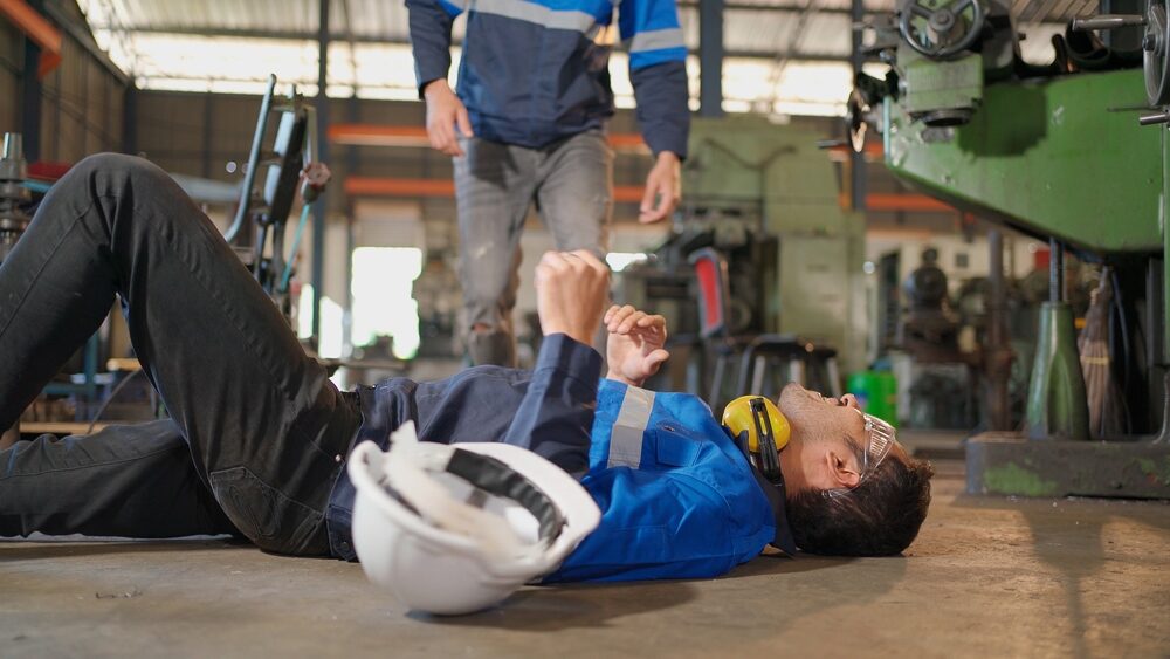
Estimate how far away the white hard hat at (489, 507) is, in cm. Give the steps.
Endpoints: (351, 518), (601, 518)
True size: about 23.9 cm
Size in the image = 601 - 351 = 250 px
Focal length: about 1060 px
Depth = focal length * true size / size in the image = 1060 * 23.9 / 250 = 101.3 cm
